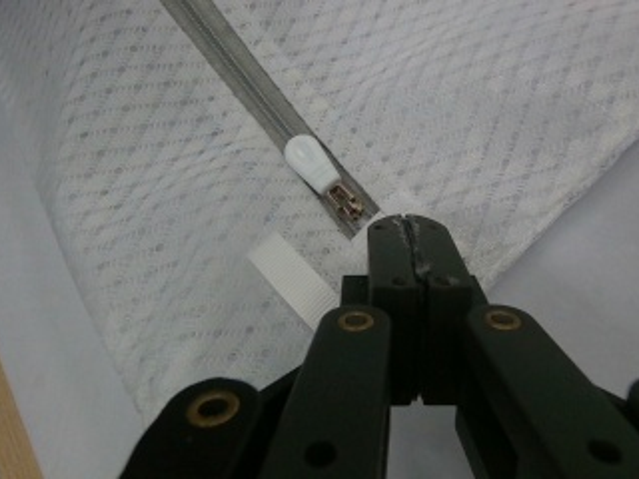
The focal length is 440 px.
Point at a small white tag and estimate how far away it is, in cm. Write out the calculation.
Pixel: (298, 284)
Endpoints: (279, 292), (308, 264)
Size in pixels = √((308 − 279)² + (292 − 264)²) = 40 px
Real size ≈ 1.1 cm
Distance = focal length × real size / size in pixels = 440 × 1.1 / 40 = 12.1 cm
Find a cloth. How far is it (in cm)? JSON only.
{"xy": [474, 102], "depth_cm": 12.9}
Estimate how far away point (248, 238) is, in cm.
12.9
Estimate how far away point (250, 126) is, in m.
0.146
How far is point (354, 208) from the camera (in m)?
0.125
